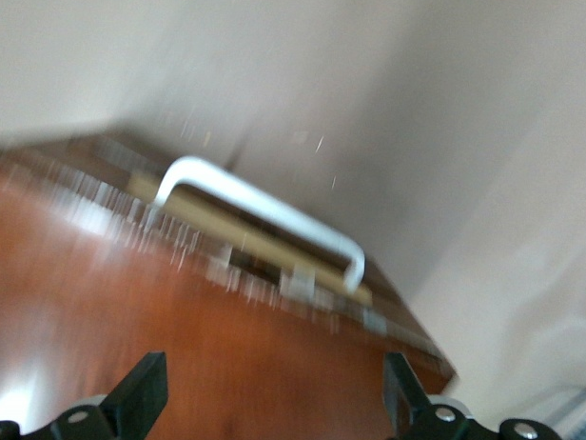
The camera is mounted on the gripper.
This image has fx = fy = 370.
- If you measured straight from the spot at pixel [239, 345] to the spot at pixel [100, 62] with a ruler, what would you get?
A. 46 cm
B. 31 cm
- B
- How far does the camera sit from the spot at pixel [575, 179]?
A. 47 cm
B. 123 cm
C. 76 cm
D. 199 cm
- A
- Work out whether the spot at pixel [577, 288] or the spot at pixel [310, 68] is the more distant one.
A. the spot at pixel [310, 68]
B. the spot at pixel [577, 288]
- B
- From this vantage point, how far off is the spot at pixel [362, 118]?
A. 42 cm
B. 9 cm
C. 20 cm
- A
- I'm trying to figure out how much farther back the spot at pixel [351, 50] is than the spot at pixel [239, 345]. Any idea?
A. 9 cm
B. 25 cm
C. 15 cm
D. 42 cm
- C
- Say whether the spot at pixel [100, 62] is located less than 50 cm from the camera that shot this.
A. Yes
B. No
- A
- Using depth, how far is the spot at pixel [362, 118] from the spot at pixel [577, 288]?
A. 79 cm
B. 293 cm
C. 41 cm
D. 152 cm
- C
